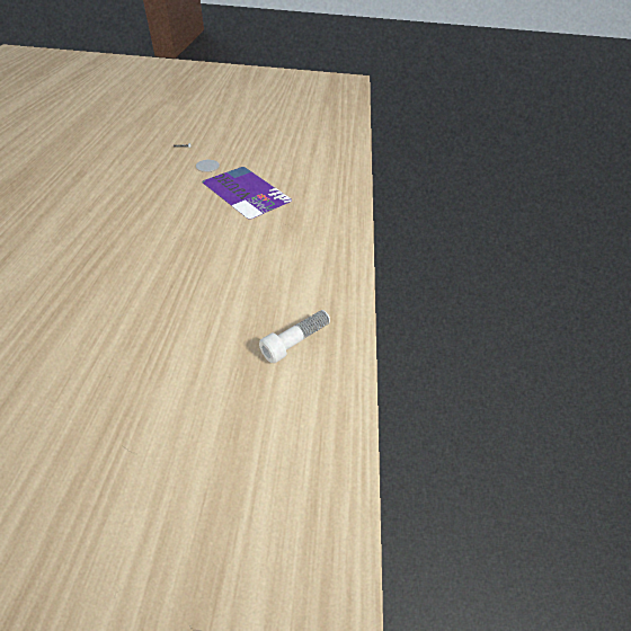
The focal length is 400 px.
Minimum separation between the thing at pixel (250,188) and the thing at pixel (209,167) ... 1 centimetre
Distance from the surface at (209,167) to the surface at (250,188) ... 6 centimetres
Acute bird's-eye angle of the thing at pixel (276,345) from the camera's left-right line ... 40 degrees
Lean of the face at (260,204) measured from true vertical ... 90 degrees
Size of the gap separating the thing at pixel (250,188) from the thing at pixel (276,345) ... 14 centimetres
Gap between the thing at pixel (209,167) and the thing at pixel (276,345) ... 24 centimetres
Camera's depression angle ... 48 degrees
